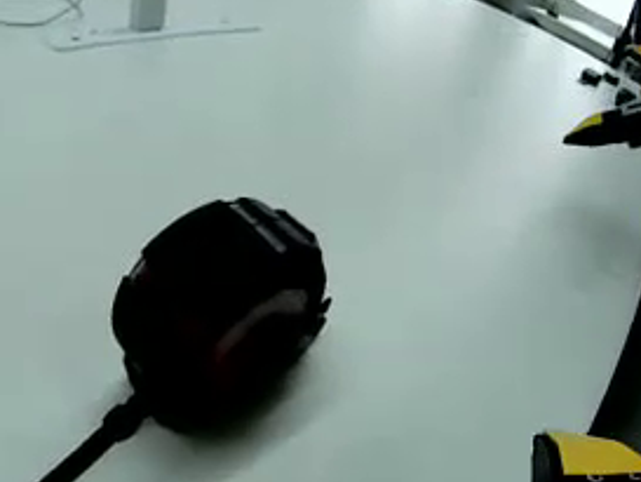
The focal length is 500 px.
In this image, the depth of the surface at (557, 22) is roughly 321.0 centimetres.
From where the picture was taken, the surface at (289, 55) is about 58.1 centimetres away.
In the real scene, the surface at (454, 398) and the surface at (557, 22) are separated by 383.2 centimetres, point to point.
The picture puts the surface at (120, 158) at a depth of 32.7 centimetres.
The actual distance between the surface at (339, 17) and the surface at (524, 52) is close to 50.1 centimetres.
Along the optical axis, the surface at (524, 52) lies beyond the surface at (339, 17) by 22.3 centimetres.
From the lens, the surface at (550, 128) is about 63.9 centimetres away.
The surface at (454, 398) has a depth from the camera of 24.3 centimetres.
